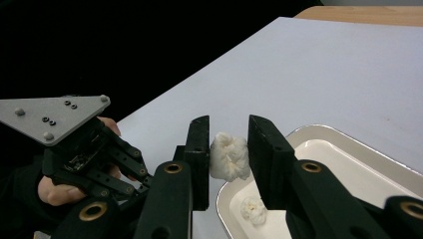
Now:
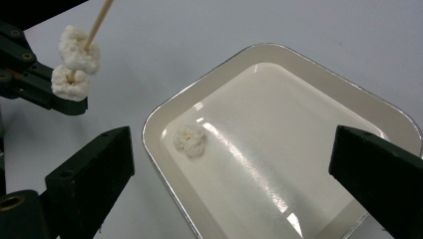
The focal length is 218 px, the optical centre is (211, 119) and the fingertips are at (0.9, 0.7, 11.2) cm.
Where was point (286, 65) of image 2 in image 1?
[334, 142]
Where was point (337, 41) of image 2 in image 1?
[384, 116]
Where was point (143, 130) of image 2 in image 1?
[216, 200]
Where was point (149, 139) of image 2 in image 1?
[221, 208]
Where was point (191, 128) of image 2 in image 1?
[254, 200]
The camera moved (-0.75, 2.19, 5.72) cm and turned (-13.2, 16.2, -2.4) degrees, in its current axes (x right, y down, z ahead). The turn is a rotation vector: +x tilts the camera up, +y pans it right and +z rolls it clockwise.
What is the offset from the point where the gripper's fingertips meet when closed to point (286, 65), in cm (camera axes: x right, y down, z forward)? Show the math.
Same point in image 1: (334, 142)
Lens distortion: small
With the camera's turn undone = (334, 142) rotated by (13.2, -16.2, 2.4) degrees = (262, 95)
Shift in y = 95 - 65 = 30 px
Pixels from centre = 95 - 119 = -24 px
Depth = (focal length * move down - pixels from centre * move ahead) / shift = (218 * 2.19 - (-24) * 5.72) / 30 = (477.42 - (-137.28)) / 30 = 614.7 / 30 = 20.5 cm
Right of the camera = (x - centre x) * depth / focal length = (286 - 211) * 20.5 / 218 = 7.1 cm
Down from the camera = (y - centre y) * depth / focal length = (65 - 119) * 20.5 / 218 = -5.1 cm
Offset = (right, down, depth) - fingertips = (7.1, -5.1, 20.5) - (0.9, 0.7, 11.2) = (6.2, -5.8, 9.3) cm
Is that point where the fingertips would close? no
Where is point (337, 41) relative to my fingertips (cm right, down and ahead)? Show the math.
Same point in image 1: (384, 116)
Lens distortion: small
With the camera's turn undone = (384, 116) rotated by (13.2, -16.2, 2.4) degrees = (304, 74)
Shift in x = 304 - 337 = -33 px
Pixels from centre = 304 - 211 = 93 px
Depth = (focal length * move right - pixels from centre * move ahead) / shift = (218 * (-0.75) - 93 * 5.72) / (-33) = (-163.5 - 531.96) / (-33) = -695.46 / (-33) = 21.1 cm
Right of the camera: about 12.4 cm
Down from the camera: about -7.7 cm
Offset = (right, down, depth) - fingertips = (12.4, -7.7, 21.1) - (0.9, 0.7, 11.2) = (11.5, -8.4, 9.9) cm
Is that point where the fingertips would close? no
